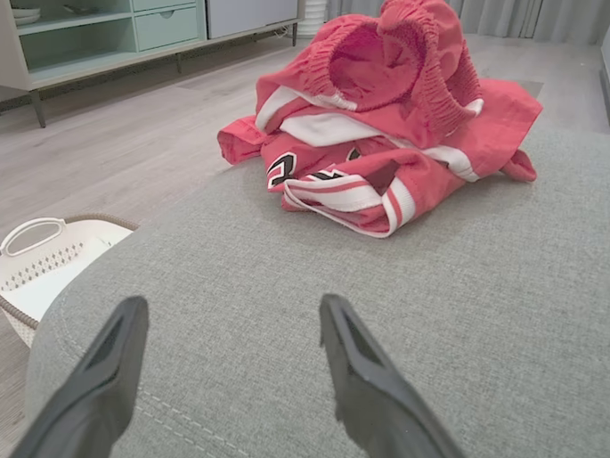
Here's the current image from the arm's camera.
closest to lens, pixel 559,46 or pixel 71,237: pixel 71,237
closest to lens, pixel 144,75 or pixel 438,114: pixel 438,114
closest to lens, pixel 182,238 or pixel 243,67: pixel 182,238
